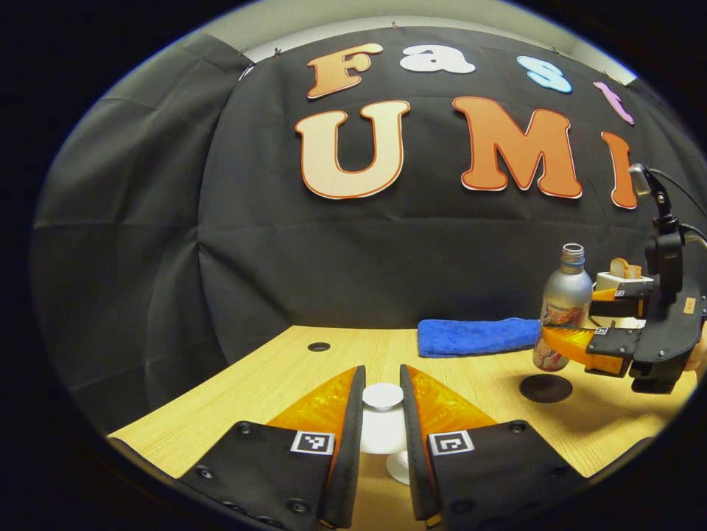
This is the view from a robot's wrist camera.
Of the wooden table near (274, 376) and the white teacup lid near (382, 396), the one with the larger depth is the wooden table.
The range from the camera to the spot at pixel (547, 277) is 19 inches.
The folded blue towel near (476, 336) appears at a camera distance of 18 inches.
